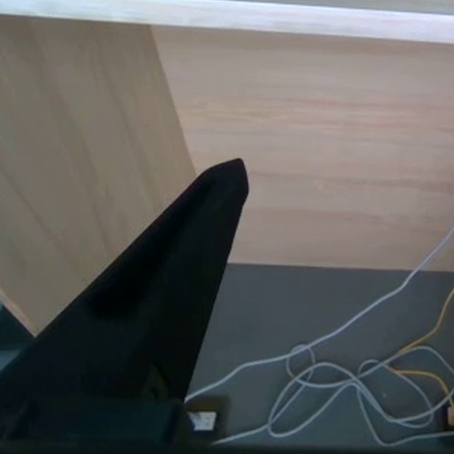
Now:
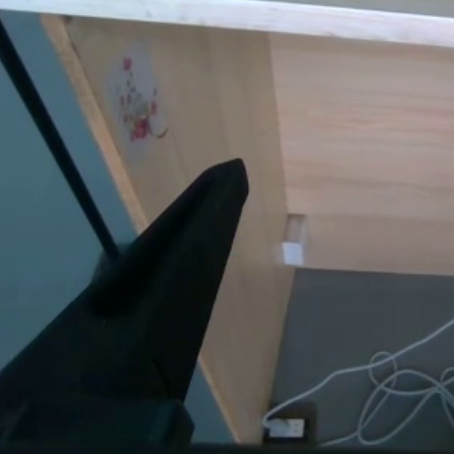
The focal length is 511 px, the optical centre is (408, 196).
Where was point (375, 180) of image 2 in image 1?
[284, 173]
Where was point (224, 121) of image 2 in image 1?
[69, 110]
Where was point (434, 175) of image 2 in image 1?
[342, 167]
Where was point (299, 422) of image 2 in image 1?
[210, 415]
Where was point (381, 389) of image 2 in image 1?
[296, 381]
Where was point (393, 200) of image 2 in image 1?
[306, 193]
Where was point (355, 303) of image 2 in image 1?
[279, 297]
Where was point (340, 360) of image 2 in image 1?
[258, 352]
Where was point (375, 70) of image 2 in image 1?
[261, 62]
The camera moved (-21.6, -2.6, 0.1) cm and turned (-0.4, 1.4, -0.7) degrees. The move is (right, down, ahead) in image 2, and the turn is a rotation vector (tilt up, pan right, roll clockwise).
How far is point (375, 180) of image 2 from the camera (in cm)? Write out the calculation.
In image 1: (284, 173)
Lens distortion: small
Corrected for the turn = (284, 173) rotated by (0.4, -1.4, 0.7) degrees = (271, 168)
Shift in x = 271 - 375 = -104 px
Pixels from centre = 271 - 408 = -137 px
Depth = (focal length * move right - pixels from centre * move ahead) / shift = (511 * (-21.6) - (-137) * 0.1) / (-104) = (-11037.6 - (-13.7)) / (-104) = -11023.9 / (-104) = 106.0 cm
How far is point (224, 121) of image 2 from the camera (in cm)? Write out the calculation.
In image 1: (69, 110)
Lens distortion: small
Corrected for the turn = (69, 110) rotated by (0.4, -1.4, 0.7) degrees = (51, 101)
Shift in x = 51 - 224 = -173 px
Pixels from centre = 51 - 408 = -357 px
Depth = (focal length * move right - pixels from centre * move ahead) / shift = (511 * (-21.6) - (-357) * 0.1) / (-173) = (-11037.6 - (-35.7)) / (-173) = -11001.9 / (-173) = 63.6 cm
